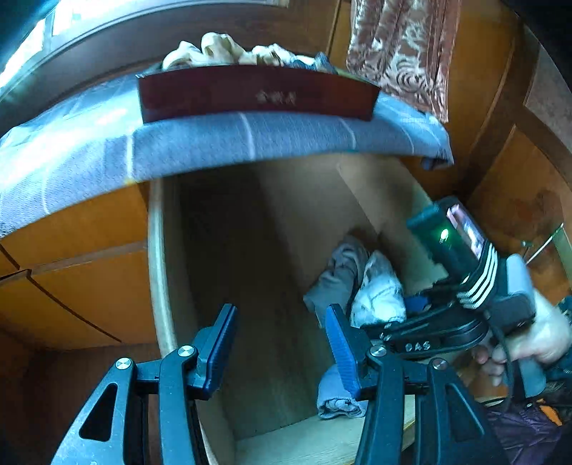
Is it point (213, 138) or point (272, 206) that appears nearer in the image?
point (213, 138)

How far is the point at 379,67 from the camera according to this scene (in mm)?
380

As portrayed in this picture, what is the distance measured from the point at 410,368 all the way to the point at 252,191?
0.366 metres

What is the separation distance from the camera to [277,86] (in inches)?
6.78

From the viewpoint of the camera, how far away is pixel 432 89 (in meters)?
0.325

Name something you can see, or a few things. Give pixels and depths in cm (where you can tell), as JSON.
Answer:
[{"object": "patterned curtain", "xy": [393, 47]}, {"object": "blue checked cloth", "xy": [250, 140], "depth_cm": 17.0}, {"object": "dark red tray", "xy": [257, 95], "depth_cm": 17.5}]

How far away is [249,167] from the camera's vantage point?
0.420 meters

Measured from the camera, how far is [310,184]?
0.413 meters

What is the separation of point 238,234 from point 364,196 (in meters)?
0.240

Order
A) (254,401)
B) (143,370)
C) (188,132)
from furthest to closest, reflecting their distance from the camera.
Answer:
1. (254,401)
2. (188,132)
3. (143,370)

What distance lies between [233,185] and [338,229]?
20.5 cm

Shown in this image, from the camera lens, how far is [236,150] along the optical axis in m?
0.168

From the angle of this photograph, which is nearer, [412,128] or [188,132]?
[188,132]

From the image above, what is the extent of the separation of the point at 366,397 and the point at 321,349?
0.217 metres

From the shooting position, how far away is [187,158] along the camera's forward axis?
0.155 m

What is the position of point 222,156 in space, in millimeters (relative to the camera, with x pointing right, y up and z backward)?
(-50, 73, -166)

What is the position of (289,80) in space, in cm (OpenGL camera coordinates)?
(0.7, 16.0, -16.9)

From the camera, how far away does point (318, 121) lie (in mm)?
195
